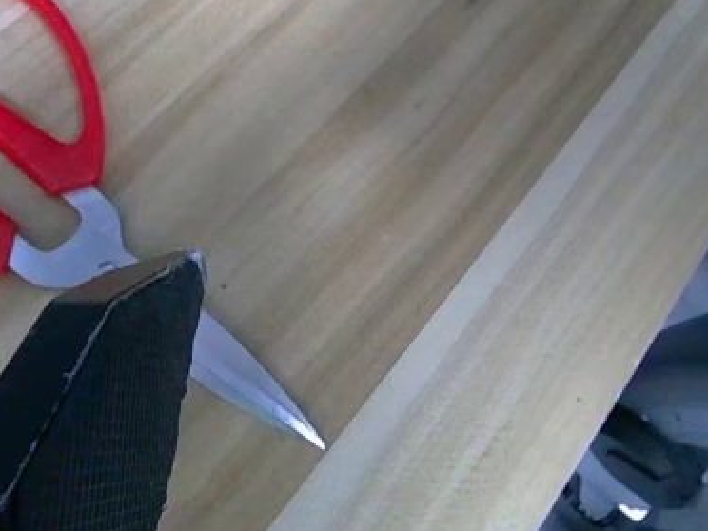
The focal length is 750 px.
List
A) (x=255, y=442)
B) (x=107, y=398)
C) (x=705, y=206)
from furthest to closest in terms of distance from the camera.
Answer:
(x=705, y=206) → (x=255, y=442) → (x=107, y=398)

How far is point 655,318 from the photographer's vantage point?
21.4cm

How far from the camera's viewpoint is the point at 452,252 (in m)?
0.207

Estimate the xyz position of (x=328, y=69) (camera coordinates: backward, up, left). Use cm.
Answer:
(-21.2, 5.6, 0.7)

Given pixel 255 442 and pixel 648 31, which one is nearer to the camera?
pixel 255 442

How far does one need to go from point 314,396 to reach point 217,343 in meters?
0.027

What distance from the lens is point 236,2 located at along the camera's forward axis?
0.211m

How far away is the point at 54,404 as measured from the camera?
67mm

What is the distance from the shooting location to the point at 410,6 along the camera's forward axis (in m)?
0.223

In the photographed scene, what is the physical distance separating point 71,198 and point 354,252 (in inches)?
2.83

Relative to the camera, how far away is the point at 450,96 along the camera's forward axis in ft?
0.716

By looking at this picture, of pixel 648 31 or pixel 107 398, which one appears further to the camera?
pixel 648 31

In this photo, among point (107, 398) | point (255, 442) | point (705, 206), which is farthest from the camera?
point (705, 206)

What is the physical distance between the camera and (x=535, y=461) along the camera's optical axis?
0.641ft

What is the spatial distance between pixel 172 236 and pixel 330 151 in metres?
0.048

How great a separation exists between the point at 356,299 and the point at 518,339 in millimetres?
46

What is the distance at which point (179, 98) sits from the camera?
0.201 m

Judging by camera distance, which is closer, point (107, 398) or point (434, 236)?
point (107, 398)

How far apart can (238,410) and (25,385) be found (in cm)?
11.8

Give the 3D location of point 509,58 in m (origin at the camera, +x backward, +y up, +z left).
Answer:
(-0.226, 0.064, -0.048)

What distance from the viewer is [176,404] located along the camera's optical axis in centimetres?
9.8

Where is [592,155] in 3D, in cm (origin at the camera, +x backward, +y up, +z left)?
(-22.3, 3.4, -7.2)

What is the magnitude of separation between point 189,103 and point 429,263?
77 mm
